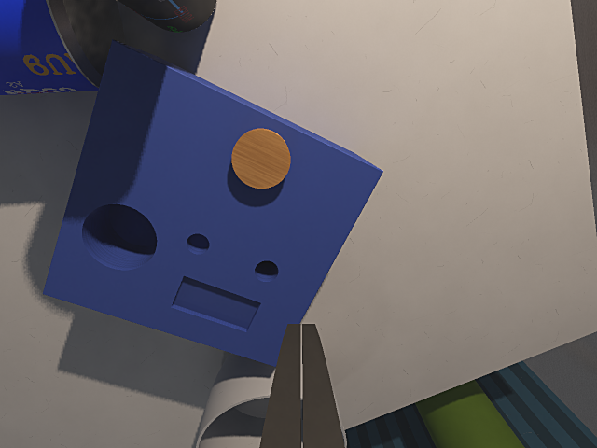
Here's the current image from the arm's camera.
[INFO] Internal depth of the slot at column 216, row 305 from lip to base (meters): 0.004 meters
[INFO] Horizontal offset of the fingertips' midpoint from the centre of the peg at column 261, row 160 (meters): 0.064 meters
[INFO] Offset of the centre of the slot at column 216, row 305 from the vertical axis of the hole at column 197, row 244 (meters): 0.041 meters
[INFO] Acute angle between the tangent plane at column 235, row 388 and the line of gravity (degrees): 2 deg
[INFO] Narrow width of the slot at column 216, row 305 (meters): 0.023 meters
